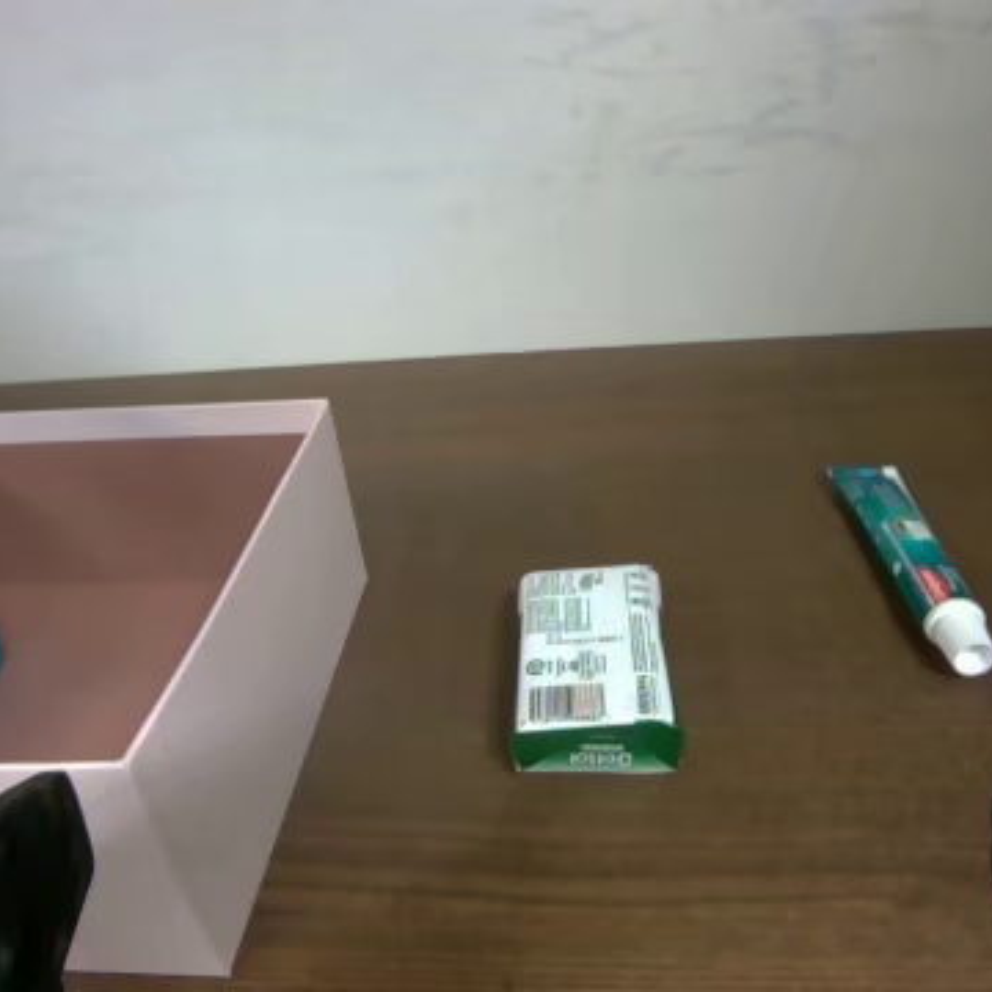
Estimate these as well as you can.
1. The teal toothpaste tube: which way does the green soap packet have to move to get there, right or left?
Right.
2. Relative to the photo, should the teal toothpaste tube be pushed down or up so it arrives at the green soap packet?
Down.
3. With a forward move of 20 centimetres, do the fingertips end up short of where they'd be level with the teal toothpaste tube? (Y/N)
Y.
